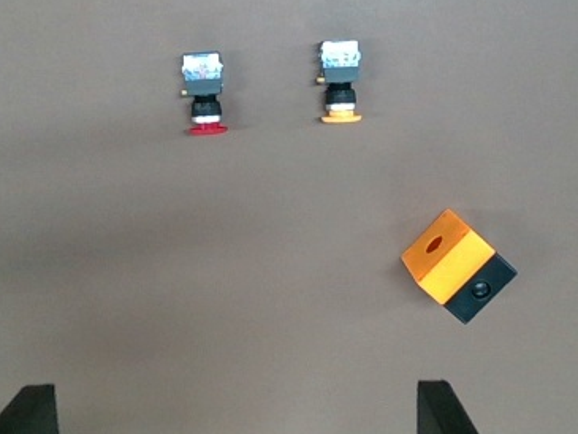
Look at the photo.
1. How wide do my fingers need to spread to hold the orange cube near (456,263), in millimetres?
93 millimetres
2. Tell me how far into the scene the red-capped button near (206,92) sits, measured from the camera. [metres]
0.576 metres
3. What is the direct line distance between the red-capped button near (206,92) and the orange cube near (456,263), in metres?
0.282 metres
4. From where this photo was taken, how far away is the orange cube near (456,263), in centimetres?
56.9 centimetres
